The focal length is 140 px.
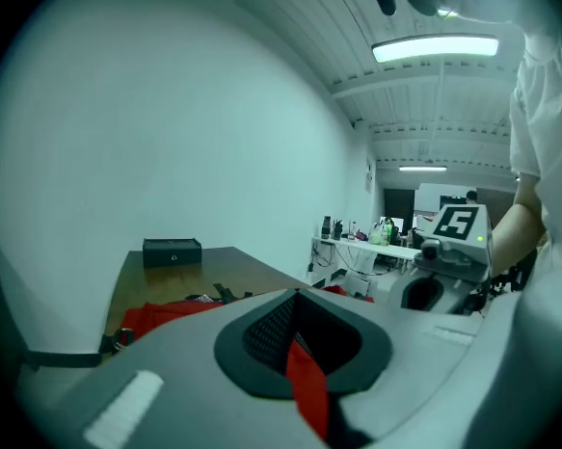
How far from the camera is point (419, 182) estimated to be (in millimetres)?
3448

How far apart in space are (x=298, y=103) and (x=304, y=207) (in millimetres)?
1029

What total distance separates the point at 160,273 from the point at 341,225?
5.036 feet

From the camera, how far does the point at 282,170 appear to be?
1137mm

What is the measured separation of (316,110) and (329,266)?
192.4 centimetres

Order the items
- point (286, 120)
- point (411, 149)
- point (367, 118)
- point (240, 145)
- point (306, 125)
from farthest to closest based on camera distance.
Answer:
point (411, 149)
point (367, 118)
point (306, 125)
point (286, 120)
point (240, 145)

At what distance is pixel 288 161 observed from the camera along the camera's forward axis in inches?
45.88

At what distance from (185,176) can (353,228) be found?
4.979 ft

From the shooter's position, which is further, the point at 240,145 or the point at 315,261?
the point at 315,261

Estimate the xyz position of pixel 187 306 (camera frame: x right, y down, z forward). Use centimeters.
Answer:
(-10.6, 9.3, 13.8)

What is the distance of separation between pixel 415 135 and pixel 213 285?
3.752 metres

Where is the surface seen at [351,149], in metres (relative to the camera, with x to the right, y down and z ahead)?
(1.205, -1.299, 2.179)

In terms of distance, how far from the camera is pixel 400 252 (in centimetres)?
109.3

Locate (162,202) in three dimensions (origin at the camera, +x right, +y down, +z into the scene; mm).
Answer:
(-583, -103, 608)

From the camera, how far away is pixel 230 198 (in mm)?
866

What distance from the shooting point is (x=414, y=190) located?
3756 mm

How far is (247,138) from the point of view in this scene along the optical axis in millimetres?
868

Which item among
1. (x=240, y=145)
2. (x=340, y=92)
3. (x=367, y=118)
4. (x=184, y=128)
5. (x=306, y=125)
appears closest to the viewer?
(x=184, y=128)

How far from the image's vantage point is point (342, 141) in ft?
6.220

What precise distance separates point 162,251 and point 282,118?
1.230 meters

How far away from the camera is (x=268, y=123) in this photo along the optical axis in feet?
3.142

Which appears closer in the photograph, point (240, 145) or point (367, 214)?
point (240, 145)

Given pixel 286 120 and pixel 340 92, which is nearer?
pixel 286 120
